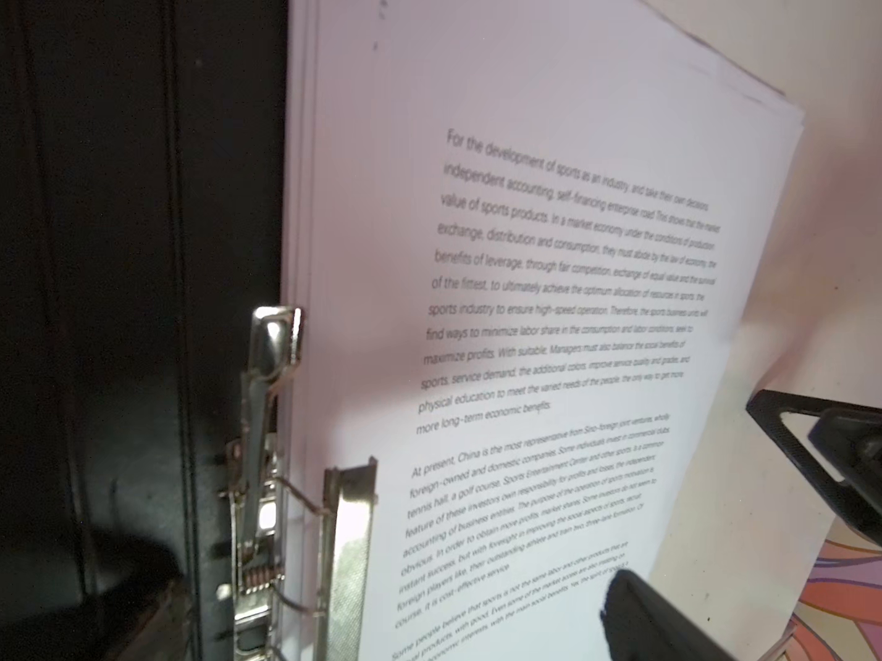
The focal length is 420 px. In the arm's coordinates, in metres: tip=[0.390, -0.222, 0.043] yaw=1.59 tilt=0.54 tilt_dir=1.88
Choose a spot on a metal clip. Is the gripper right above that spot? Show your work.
Metal clip: at (343, 577)
Spot straight below the gripper: (364, 562)
Error right in the image ≈ -0.006 m
Error up in the image ≈ -0.002 m
Image right, in the arm's axes = (cos(yaw), sin(yaw)) = (cos(1.59), sin(1.59)) = (-0.019, 1.000)
Image up, in the arm's axes = (-sin(yaw), cos(yaw)) = (-1.000, -0.019)
Move = error right · image right + error up · image up = -0.006 · (-0.019, 1.000) + (-0.002) · (-1.000, -0.019) = (0.002, -0.006) m
Goal = tip + move = (0.390, -0.222) + (0.002, -0.006) = (0.392, -0.228) m
Distance to move = √(0.002² + (-0.006)²) = 0.006 m
Lined up (within 0.02 m)? 0.006 < 0.02, so yes
